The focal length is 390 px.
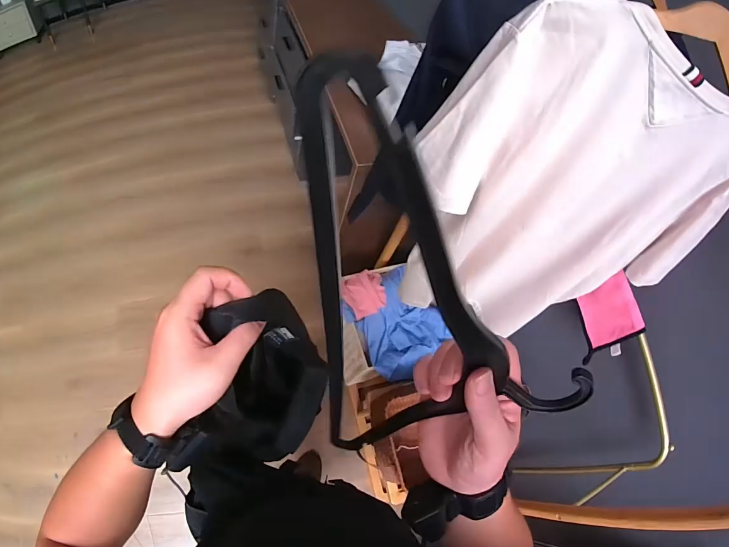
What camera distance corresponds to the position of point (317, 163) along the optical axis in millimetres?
1266

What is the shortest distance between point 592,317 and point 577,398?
0.568 m

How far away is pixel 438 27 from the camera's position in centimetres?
40.3

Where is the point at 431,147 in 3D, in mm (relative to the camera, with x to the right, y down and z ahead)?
(84, -151, 448)

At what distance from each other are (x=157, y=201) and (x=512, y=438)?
54.48 inches

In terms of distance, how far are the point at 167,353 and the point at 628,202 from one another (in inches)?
23.17

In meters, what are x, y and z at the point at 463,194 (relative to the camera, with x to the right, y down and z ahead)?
(0.136, -0.106, 0.506)

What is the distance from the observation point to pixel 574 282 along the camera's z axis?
62.3 cm

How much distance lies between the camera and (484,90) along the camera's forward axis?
35.8 cm

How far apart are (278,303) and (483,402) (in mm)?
186

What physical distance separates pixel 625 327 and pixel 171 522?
1419 mm

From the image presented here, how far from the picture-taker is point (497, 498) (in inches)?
10.87

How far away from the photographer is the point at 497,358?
0.232m

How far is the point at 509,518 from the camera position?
293 millimetres

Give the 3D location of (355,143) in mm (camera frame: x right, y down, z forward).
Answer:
(-16, -314, 902)

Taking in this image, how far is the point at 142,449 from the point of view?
0.239m

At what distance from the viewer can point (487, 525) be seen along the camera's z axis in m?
0.286
